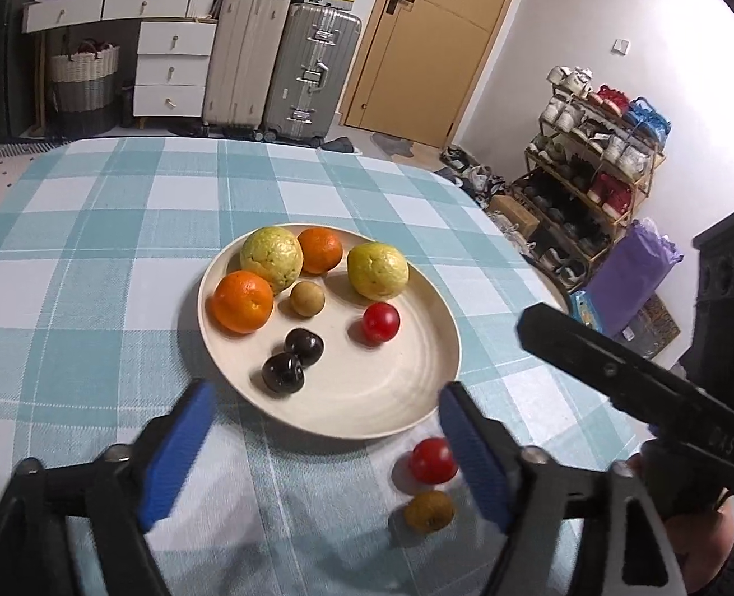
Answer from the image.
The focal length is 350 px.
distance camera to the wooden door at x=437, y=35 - 2.11 m.
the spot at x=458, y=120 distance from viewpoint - 2.81 m.
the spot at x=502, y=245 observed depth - 0.56 m.
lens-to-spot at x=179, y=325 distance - 0.24 m.
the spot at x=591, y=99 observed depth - 1.36 m.
